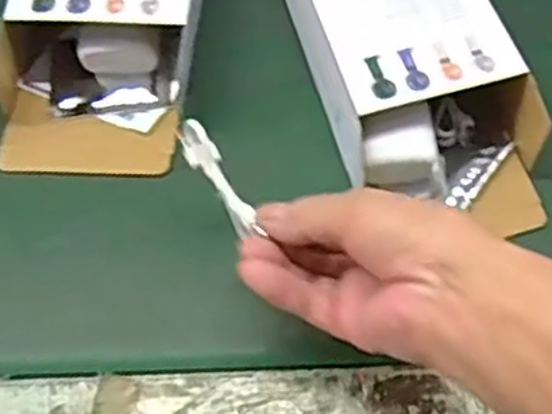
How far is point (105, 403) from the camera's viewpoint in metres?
0.403

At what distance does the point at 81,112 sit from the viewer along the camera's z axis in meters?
0.508

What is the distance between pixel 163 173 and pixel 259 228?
11.1 centimetres

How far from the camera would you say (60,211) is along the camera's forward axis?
0.469m

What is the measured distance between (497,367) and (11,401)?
0.237 m

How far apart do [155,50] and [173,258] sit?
0.132m

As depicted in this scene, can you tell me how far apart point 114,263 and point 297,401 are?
0.403ft

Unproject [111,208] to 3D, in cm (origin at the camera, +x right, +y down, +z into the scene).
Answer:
(-8.6, 0.1, 46.7)

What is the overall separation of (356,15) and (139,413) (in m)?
0.238

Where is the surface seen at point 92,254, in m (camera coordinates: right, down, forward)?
(-0.093, 0.024, 0.453)

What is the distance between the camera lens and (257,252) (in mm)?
367

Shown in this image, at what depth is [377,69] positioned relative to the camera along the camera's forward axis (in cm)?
44.3

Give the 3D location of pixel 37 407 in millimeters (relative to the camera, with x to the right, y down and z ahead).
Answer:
(-108, 93, 410)

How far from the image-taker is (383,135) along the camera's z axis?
45.0 centimetres

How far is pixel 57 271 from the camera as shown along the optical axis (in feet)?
1.476

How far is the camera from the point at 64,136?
0.496 meters
